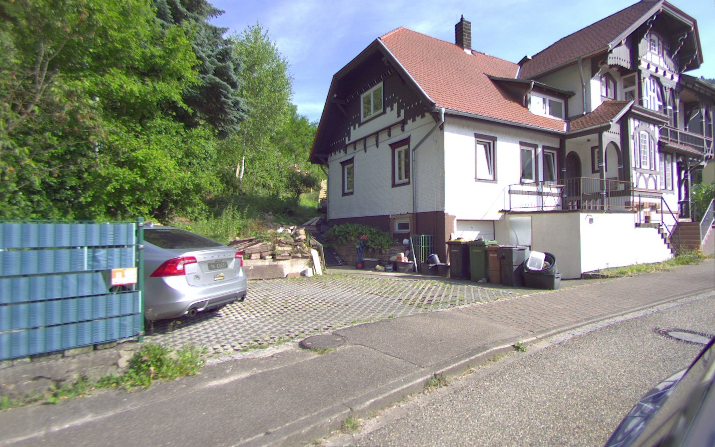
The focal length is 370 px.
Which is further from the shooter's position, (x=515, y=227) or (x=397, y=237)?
(x=397, y=237)

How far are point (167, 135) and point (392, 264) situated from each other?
347 inches

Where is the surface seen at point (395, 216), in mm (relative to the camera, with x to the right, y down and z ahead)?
(1595, -92, 13821)

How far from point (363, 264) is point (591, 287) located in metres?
6.50

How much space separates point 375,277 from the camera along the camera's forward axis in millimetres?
10025

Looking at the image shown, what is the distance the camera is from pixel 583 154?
15.2m

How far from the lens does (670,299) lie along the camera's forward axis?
22.5 ft

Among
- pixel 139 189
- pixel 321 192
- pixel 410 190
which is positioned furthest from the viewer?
pixel 321 192

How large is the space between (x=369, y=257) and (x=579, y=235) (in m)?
6.34

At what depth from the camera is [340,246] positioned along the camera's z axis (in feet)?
45.9

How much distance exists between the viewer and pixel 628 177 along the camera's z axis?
45.3ft

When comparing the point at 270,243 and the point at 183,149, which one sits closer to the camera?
the point at 270,243

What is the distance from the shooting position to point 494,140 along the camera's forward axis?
1269 cm

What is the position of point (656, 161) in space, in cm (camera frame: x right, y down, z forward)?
(1208, -219, 1468)

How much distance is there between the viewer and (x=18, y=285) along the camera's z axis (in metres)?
2.84

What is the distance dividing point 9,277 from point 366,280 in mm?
7492

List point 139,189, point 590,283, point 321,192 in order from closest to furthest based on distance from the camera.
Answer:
1. point 590,283
2. point 139,189
3. point 321,192

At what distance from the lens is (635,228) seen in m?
12.0

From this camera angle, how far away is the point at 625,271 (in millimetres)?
10295

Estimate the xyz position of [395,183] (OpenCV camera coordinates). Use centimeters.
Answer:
(161, -127, 1384)

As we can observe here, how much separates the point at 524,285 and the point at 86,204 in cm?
1137

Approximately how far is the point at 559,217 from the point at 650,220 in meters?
6.81

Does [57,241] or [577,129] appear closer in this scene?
[57,241]
